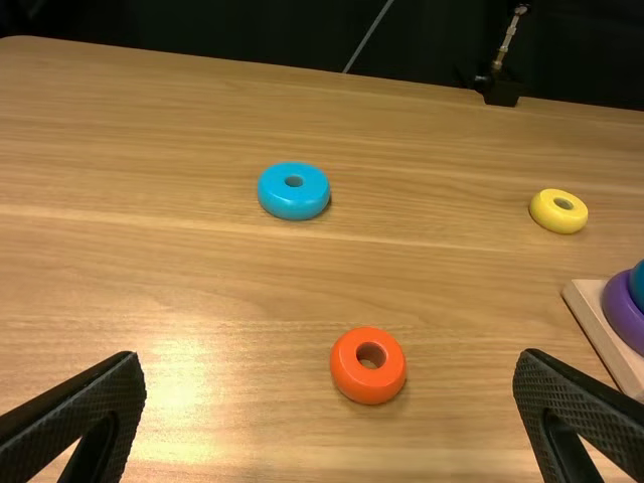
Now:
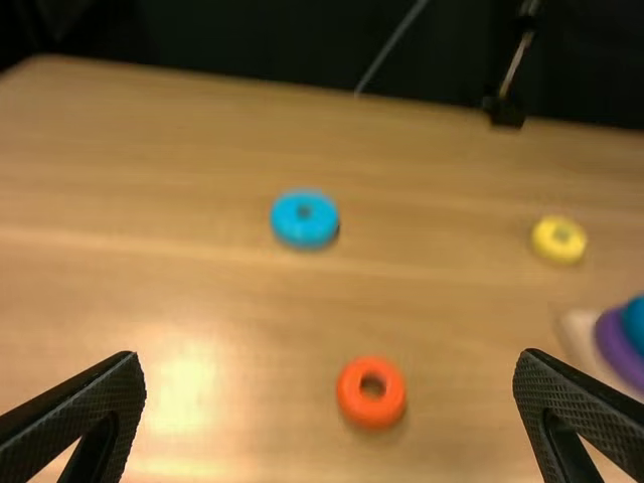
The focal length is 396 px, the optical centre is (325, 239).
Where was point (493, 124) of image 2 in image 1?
[487, 102]
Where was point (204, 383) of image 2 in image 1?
[190, 359]
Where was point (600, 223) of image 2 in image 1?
[600, 194]
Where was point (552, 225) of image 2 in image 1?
[553, 196]
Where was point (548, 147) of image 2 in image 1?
[544, 121]
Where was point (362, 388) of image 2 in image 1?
[359, 361]
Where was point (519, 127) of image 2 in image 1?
[513, 104]
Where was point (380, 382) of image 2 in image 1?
[378, 355]
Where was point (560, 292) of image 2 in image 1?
[563, 261]
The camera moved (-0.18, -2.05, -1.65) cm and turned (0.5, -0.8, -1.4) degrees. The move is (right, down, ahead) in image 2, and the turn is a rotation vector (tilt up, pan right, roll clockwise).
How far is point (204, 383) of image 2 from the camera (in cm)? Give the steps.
Match in image 1: (190, 359)
Lens distortion: small
Corrected for the turn = (190, 359) rotated by (-0.5, 0.8, 1.4) degrees = (193, 359)
Parallax in y = 359 - 383 = -24 px
Pixels from centre = 359 - 239 = 120 px
Depth = (focal length * move down - pixels from centre * move ahead) / parallax = (396 * (-2.05) - 120 * (-1.65)) / (-24) = (-811.8 - (-198)) / (-24) = -613.8 / (-24) = 25.6 cm
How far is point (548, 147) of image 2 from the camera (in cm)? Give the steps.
Match in image 1: (544, 121)
Lens distortion: small
Corrected for the turn = (544, 121) rotated by (-0.5, 0.8, 1.4) degrees = (554, 129)
Parallax in y = 129 - 147 = -18 px
Pixels from centre = 129 - 239 = -110 px
Depth = (focal length * move down - pixels from centre * move ahead) / parallax = (396 * (-2.05) - (-110) * (-1.65)) / (-18) = (-811.8 - 181.5) / (-18) = -993.3 / (-18) = 55.2 cm
